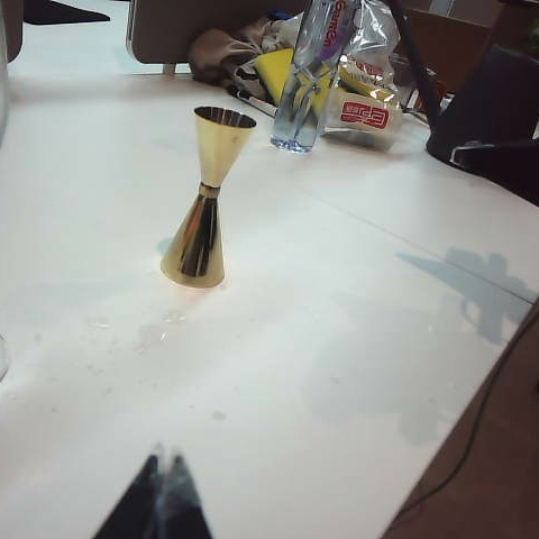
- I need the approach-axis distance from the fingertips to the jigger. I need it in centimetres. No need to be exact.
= 29
